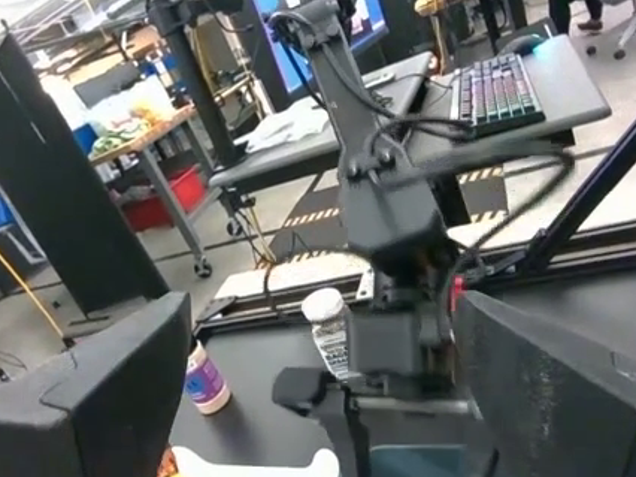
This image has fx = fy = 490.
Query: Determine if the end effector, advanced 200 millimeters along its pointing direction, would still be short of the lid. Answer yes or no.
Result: yes
